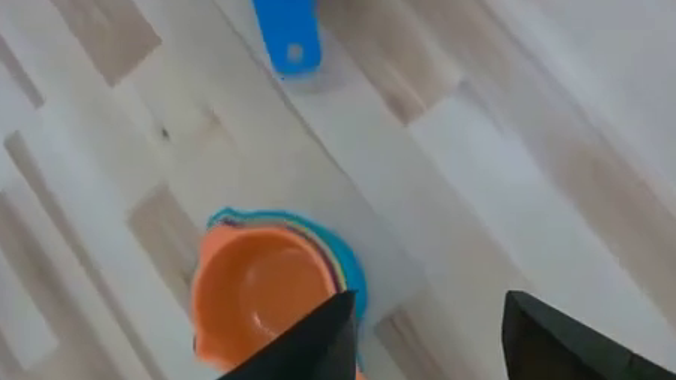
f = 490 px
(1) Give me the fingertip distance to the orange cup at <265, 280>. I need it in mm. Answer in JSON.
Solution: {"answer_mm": 179}
